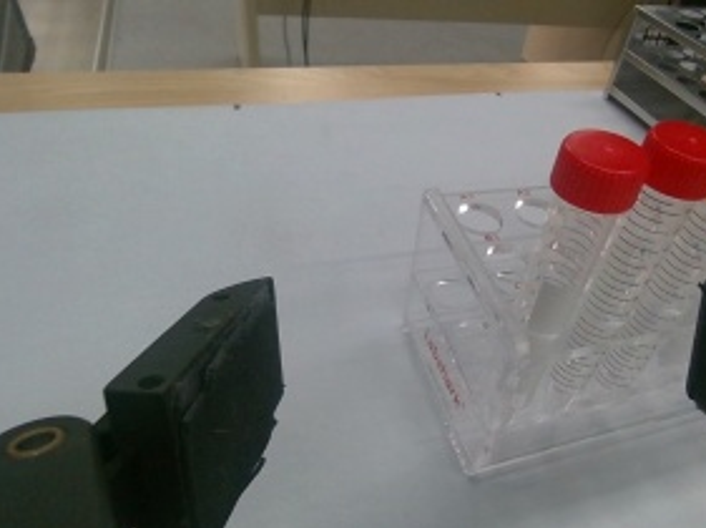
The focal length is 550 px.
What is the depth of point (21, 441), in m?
0.062
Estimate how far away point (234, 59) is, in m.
1.977
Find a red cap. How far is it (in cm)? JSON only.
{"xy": [601, 162], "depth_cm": 12.1}
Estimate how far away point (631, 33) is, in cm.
41.8
